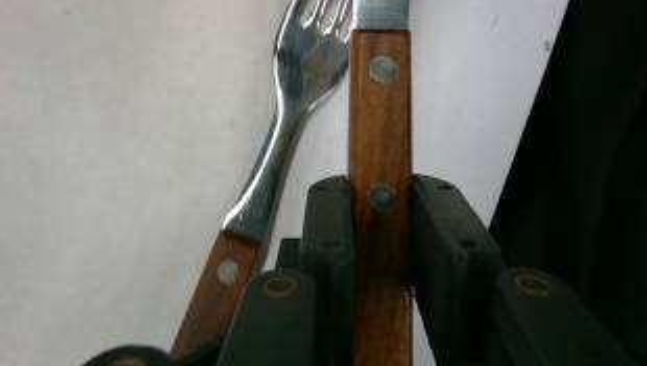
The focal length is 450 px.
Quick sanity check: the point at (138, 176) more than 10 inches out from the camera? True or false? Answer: false
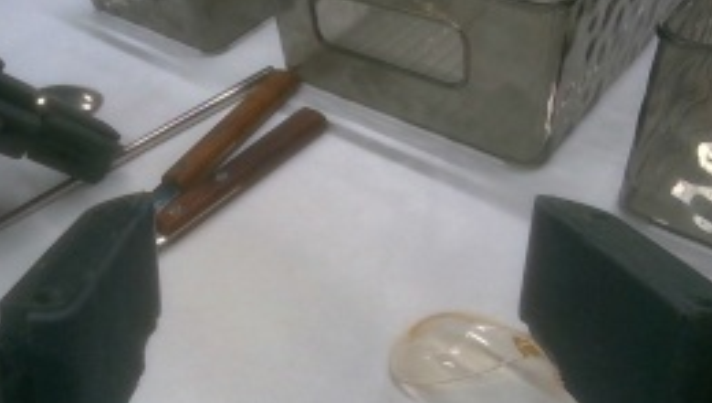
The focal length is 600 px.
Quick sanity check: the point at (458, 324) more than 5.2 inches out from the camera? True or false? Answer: true
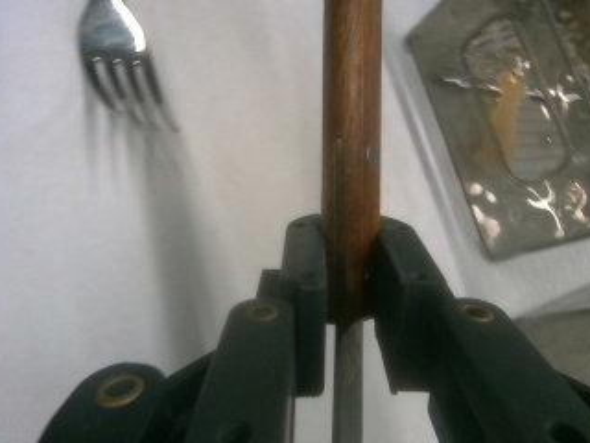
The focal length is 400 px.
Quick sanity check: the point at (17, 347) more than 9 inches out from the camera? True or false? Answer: false
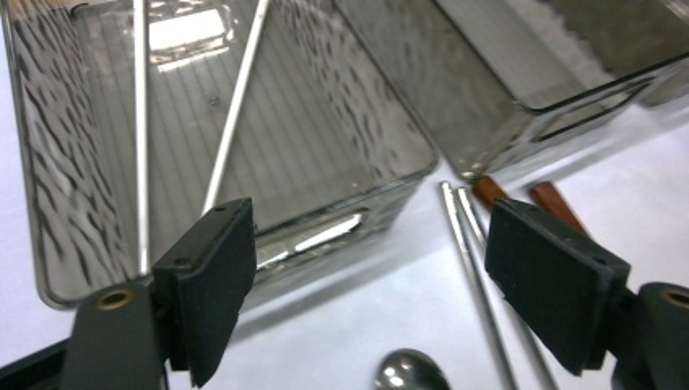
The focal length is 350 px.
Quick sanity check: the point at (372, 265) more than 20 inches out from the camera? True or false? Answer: false
